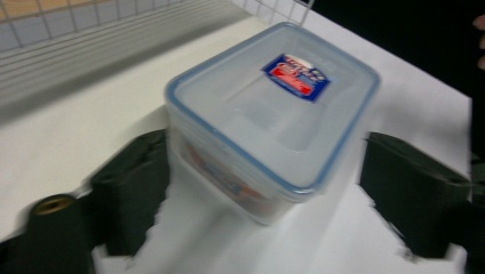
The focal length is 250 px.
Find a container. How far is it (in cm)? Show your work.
Pixel: (267, 105)
Endpoints: (189, 69), (337, 158)
Apparent size = √((337 - 189)² + (158 - 69)²) = 173 px
Real size ≈ 11.8 cm
Distance from the camera = focal length · real size / apparent size = 250 · 11.8 / 173 = 17.1 cm
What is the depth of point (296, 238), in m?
0.19
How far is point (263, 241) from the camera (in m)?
0.18
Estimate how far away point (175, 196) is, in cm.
19.0
